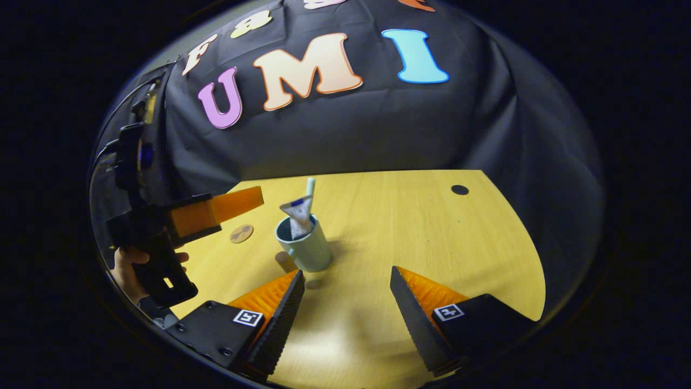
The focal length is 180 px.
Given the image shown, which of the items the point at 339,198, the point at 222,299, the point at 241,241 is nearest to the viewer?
the point at 222,299

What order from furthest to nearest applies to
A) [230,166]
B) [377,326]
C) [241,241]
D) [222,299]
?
[230,166]
[241,241]
[222,299]
[377,326]

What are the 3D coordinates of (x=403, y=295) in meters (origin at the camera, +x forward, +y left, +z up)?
(0.109, -0.044, -0.085)

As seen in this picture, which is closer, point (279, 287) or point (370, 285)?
point (279, 287)

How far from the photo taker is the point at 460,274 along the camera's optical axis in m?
0.225

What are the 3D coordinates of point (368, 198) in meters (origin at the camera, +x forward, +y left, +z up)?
(0.489, -0.064, 0.003)

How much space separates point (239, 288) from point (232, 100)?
746mm

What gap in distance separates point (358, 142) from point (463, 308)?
0.584 metres

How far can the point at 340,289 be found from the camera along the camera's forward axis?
0.835ft

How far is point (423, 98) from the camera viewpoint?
0.417 m

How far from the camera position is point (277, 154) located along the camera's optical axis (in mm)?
654

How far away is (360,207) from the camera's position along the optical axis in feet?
1.501

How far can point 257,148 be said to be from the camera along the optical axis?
0.645 m

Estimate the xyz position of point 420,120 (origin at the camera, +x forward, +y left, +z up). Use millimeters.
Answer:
(467, -237, 287)

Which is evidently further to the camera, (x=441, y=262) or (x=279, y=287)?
(x=441, y=262)

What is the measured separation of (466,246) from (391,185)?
12.49 inches

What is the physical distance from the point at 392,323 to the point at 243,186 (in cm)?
88.1

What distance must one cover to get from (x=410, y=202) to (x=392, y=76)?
446mm

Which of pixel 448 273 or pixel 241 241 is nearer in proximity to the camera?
pixel 448 273

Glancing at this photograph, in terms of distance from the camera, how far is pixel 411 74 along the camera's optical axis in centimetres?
37.5

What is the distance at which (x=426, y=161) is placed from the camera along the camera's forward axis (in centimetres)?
55.7

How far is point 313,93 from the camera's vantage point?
0.474m

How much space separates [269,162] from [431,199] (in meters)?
0.648
